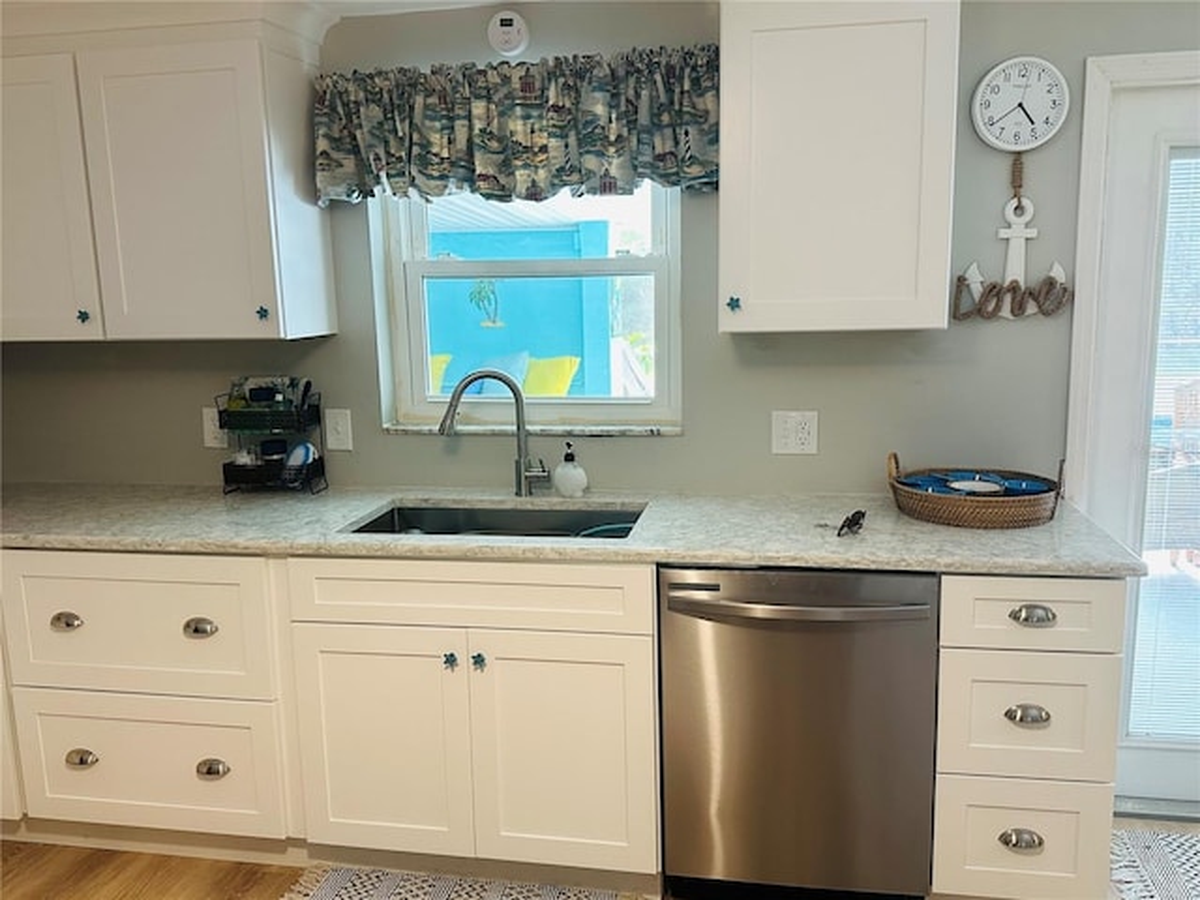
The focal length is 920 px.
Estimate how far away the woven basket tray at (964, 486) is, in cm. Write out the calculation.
Edges: (889, 488), (1062, 497)
True span ≈ 39.2 cm
Span in pixels = √((1062 − 889)² + (497 − 488)²) = 173 px
Distance = focal length × true span ÷ span in pixels = 920 × 39.2 ÷ 173 = 208.5 cm
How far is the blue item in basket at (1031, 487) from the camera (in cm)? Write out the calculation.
Edges: (1003, 486), (1053, 484)
True span ≈ 11.9 cm
Span in pixels = √((1053 − 1003)² + (486 − 484)²) = 50 px
Distance = focal length × true span ÷ span in pixels = 920 × 11.9 ÷ 50 = 219.0 cm
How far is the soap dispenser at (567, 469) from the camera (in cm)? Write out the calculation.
Edges: (564, 443), (586, 491)
True span ≈ 14.2 cm
Span in pixels = √((586 − 564)² + (491 − 443)²) = 53 px
Distance = focal length × true span ÷ span in pixels = 920 × 14.2 ÷ 53 = 246.5 cm
